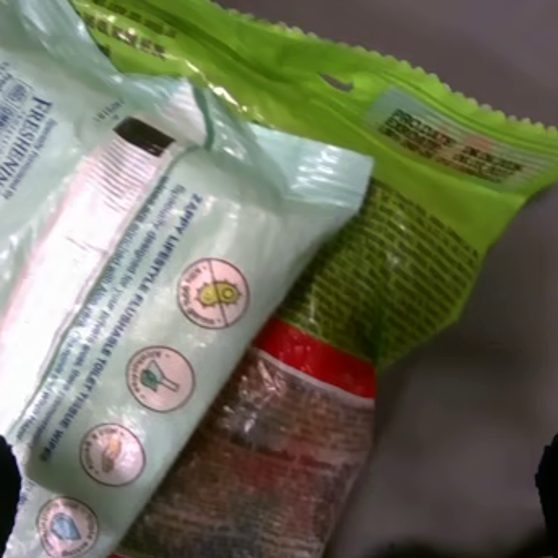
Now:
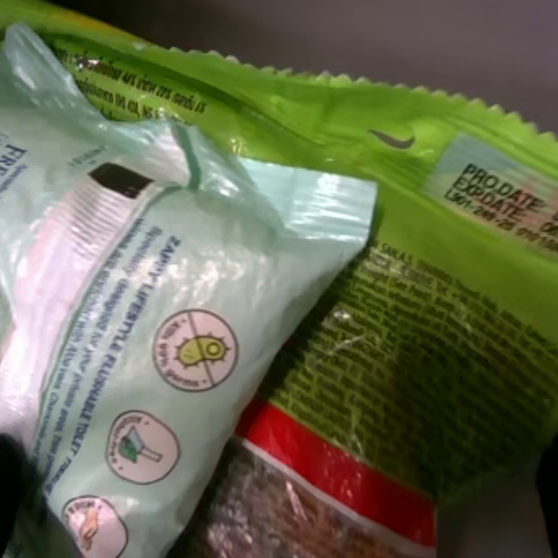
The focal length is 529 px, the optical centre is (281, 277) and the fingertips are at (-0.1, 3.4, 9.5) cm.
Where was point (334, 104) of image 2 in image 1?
[288, 51]
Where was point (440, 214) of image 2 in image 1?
[378, 144]
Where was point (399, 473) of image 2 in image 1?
[348, 346]
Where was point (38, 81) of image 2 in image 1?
[48, 24]
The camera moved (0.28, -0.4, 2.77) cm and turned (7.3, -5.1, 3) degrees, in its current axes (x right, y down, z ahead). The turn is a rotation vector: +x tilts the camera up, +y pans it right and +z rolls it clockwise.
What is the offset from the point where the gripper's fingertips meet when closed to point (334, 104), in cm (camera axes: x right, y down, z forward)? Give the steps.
In image 1: (288, 51)
Lens distortion: small
With the camera's turn undone = (288, 51) rotated by (-7.3, 5.1, -3) degrees = (324, 125)
Parallax in y = 125 − 104 = 21 px
Pixels from centre = 125 − 277 = -152 px
Depth = (focal length × move down − pixels from centre × move ahead) / parallax = (529 × (-0.4) − (-152) × 2.77) / 21 = (-211.6 − (-421.04)) / 21 = 209.44 / 21 = 10.0 cm
Right of the camera = (x − centre x) × depth / focal length = (334 − 281) × 10.0 / 529 = 1.0 cm
Down from the camera = (y − centre y) × depth / focal length = (104 − 277) × 10.0 / 529 = -3.3 cm
Offset = (right, down, depth) − fingertips = (1.0, -3.3, 10.0) − (-0.1, 3.4, 9.5) = (1.1, -6.7, 0.5) cm
Is that point where the fingertips would close? no
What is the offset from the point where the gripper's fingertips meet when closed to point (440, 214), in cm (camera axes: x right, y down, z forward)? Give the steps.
In image 1: (378, 144)
Lens distortion: small
With the camera's turn undone = (378, 144) rotated by (-7.3, 5.1, -3) degrees = (419, 206)
Parallax in x = 419 − 440 = -21 px
Pixels from centre = 419 − 281 = 138 px
Depth = (focal length × move right − pixels from centre × move ahead) / parallax = (529 × 0.28 − 138 × 2.77) / (-21) = (148.12 − 382.26) / (-21) = -234.14 / (-21) = 11.1 cm
Right of the camera = (x − centre x) × depth / focal length = (440 − 281) × 11.1 / 529 = 3.3 cm
Down from the camera = (y − centre y) × depth / focal length = (214 − 277) × 11.1 / 529 = -1.3 cm
Offset = (right, down, depth) − fingertips = (3.3, -1.3, 11.1) − (-0.1, 3.4, 9.5) = (3.4, -4.7, 1.6) cm
Is that point where the fingertips would close? no
